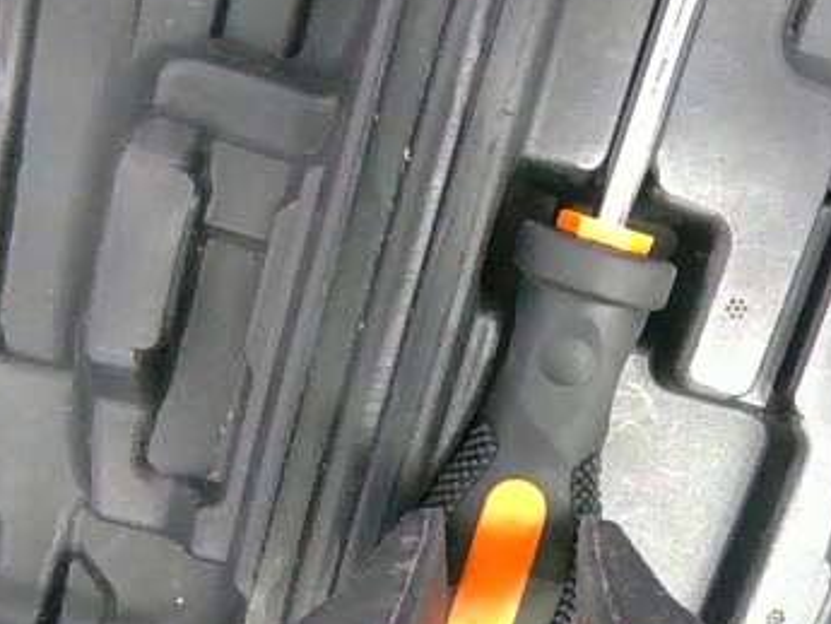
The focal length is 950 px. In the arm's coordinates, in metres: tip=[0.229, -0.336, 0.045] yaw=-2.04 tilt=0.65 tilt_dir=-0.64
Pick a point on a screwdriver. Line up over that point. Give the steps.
Screwdriver: pixel (519, 485)
Where the gripper would land: (503, 536)
Offset right in the picture: about 0.002 m
Offset up in the picture: about 0.010 m
Picture right, in the arm's axes = (cos(yaw), sin(yaw)) = (cos(-2.04), sin(-2.04)) = (-0.452, -0.892)
Picture up, in the arm's axes = (-sin(yaw), cos(yaw)) = (0.892, -0.452)
Move = offset right * picture right + offset up * picture up = 0.002 * (-0.452, -0.892) + 0.010 * (0.892, -0.452) = (0.008, -0.006) m
New position = tip + move = (0.229, -0.336) + (0.008, -0.006) = (0.237, -0.342) m
Length of the move = sqrt(0.008^2 + (-0.006)^2) = 0.010 m
Lined up to begin with (within 0.02 m)? 0.010 < 0.02, so yes
